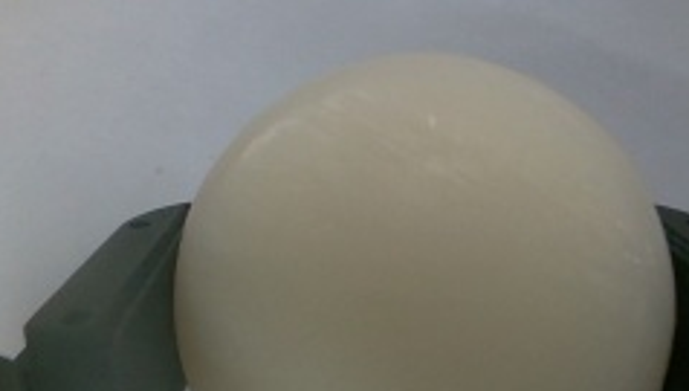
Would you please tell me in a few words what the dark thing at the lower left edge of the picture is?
A dark grey gripper finger
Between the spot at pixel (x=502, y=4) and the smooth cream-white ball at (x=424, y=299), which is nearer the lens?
The smooth cream-white ball at (x=424, y=299)
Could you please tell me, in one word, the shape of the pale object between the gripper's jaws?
Round
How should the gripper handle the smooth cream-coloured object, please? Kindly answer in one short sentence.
Grip it gently but securely on opposite sides, as its smooth, curved surface could slip.
